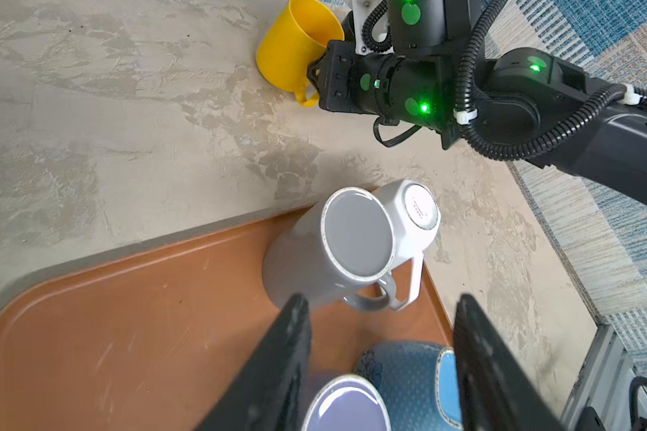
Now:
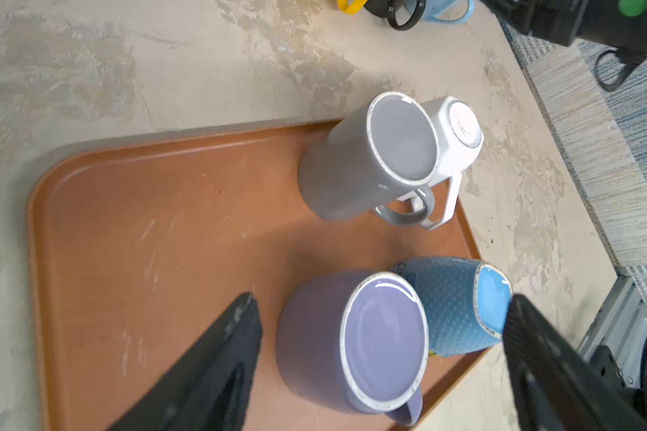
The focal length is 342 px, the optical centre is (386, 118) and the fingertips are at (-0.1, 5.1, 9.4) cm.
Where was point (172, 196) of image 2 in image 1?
[132, 314]
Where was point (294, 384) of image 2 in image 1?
out of view
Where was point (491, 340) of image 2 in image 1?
out of view
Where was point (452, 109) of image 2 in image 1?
[408, 193]
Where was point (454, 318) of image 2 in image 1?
[418, 412]
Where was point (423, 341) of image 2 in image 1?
out of view
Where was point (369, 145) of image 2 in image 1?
[323, 247]
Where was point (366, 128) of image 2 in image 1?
[320, 229]
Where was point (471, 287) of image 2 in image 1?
[432, 378]
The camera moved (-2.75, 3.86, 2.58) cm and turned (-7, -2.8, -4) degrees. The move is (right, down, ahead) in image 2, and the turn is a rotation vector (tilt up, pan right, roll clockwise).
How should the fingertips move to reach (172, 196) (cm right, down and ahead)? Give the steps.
Same point in image 1: (132, 314)
Lens distortion: small, but non-square pixels can throw off triangulation
Depth ≈ 25.9 cm
Right of the camera ≈ -16.1 cm
Down from the camera ≈ 5.5 cm
Offset = (right, down, depth) − fingertips = (-16.1, 5.5, 25.9) − (-0.1, 5.1, 9.4) = (-16.0, 0.4, 16.5) cm
Between the fingers? no
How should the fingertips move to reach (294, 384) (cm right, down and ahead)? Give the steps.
Same point in image 1: out of view, so can't triangulate
Depth ≈ 24.6 cm
Right of the camera ≈ -6.5 cm
Down from the camera ≈ 18.0 cm
Offset = (right, down, depth) − fingertips = (-6.5, 18.0, 24.6) − (-0.1, 5.1, 9.4) = (-6.4, 12.9, 15.2) cm
Between the fingers? no
